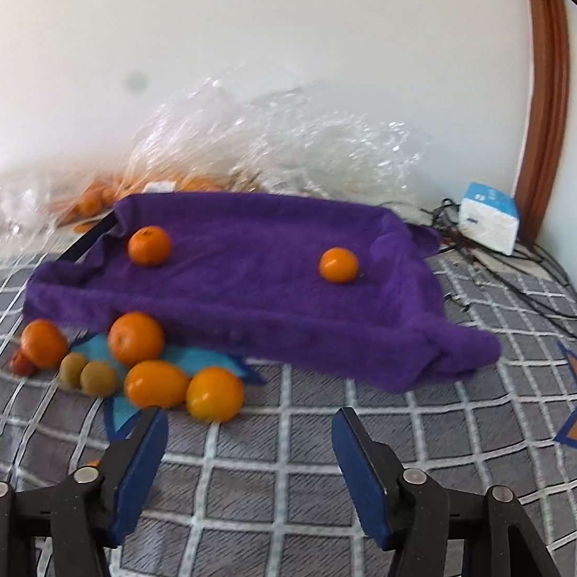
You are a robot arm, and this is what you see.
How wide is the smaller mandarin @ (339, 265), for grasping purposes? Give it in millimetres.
36 mm
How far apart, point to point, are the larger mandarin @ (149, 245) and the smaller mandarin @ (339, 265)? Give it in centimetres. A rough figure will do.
17 cm
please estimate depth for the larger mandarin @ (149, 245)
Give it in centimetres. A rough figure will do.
29 cm
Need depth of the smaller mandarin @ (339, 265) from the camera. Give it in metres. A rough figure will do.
0.26 m
